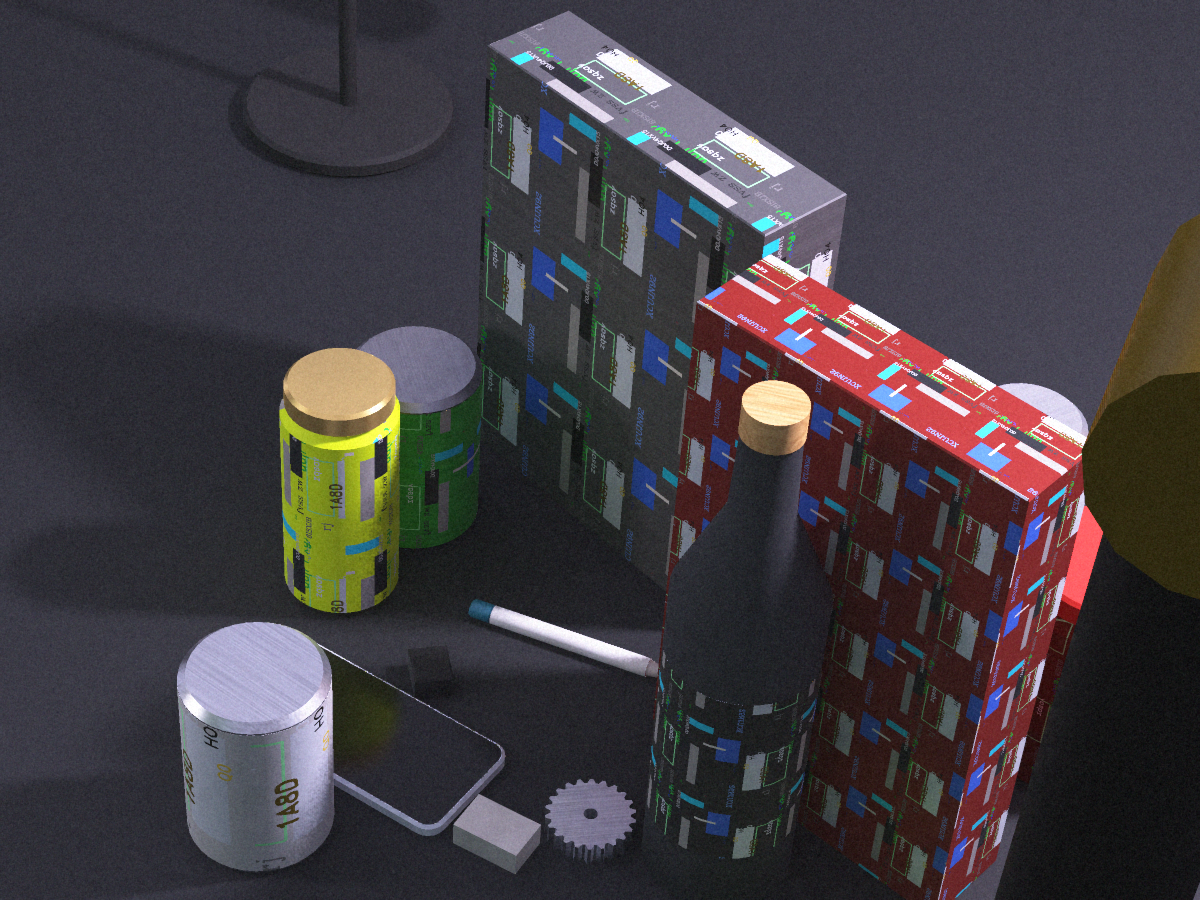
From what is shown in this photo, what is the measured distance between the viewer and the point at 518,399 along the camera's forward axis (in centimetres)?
148.4

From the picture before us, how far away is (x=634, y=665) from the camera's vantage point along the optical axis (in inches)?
54.91

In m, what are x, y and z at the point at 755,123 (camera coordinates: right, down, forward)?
(0.109, -0.229, 1.803)

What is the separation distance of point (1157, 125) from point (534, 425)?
1.959 feet

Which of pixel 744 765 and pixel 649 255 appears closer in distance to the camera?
pixel 744 765

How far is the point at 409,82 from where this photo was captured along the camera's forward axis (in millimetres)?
1792

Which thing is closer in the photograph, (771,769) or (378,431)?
(771,769)

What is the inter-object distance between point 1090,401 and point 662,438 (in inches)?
13.51

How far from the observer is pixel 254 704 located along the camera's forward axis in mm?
1221

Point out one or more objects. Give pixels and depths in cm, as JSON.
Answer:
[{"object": "block", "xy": [496, 833], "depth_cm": 129.4}, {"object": "can", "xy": [434, 431], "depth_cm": 140.2}]

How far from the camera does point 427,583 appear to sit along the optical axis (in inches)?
56.86

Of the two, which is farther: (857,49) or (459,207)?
(857,49)

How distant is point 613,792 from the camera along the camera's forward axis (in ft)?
4.337

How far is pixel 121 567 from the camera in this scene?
144.0 centimetres

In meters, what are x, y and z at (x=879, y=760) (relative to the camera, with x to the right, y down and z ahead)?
(0.136, 0.151, 1.256)

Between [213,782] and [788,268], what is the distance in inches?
14.57

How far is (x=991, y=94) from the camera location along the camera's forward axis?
184.8cm

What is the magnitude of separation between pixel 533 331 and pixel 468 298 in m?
0.205
